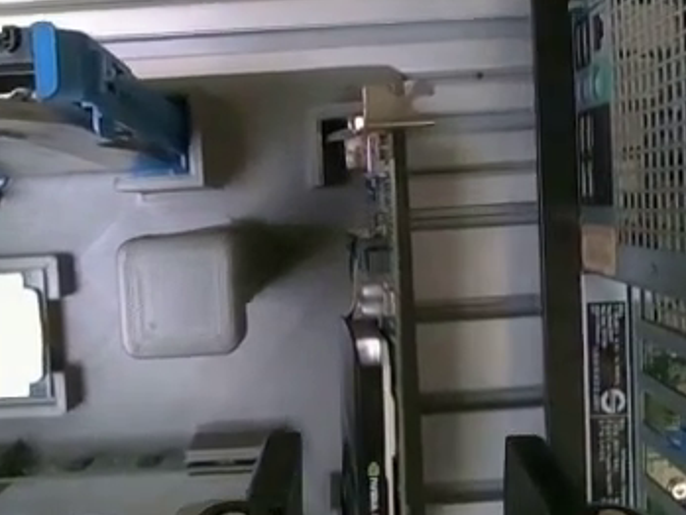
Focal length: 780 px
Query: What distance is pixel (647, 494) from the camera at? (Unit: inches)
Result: 12.1 in
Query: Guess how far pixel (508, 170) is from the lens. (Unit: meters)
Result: 0.326 m
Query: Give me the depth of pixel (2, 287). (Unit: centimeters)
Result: 30.9 cm
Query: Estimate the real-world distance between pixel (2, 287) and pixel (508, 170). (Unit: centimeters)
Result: 21.2 cm
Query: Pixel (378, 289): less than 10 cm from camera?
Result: no
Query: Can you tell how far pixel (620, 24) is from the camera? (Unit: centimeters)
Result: 25.8 cm
